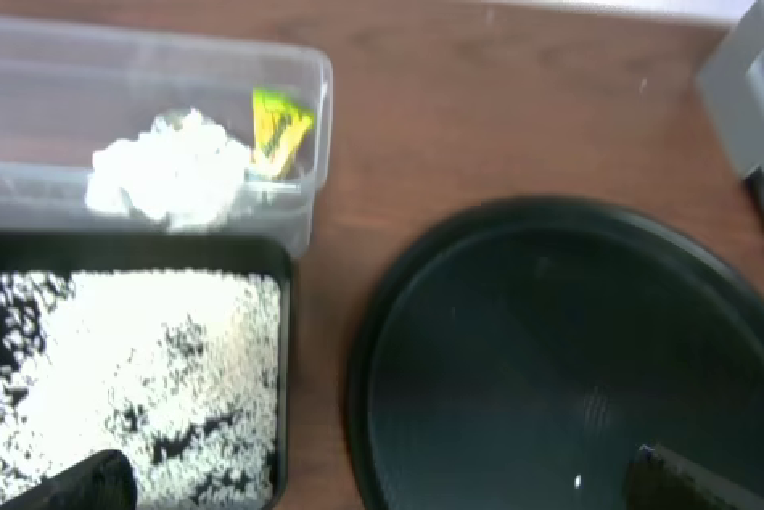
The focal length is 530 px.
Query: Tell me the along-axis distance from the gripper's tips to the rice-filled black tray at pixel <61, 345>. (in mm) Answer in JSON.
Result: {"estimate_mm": 223}
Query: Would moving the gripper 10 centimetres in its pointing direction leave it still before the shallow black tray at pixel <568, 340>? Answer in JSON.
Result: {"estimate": true}
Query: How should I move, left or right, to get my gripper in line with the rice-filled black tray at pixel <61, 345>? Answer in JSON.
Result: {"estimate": "left"}
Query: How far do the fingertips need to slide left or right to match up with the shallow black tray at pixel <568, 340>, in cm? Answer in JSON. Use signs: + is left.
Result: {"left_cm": -14.2}
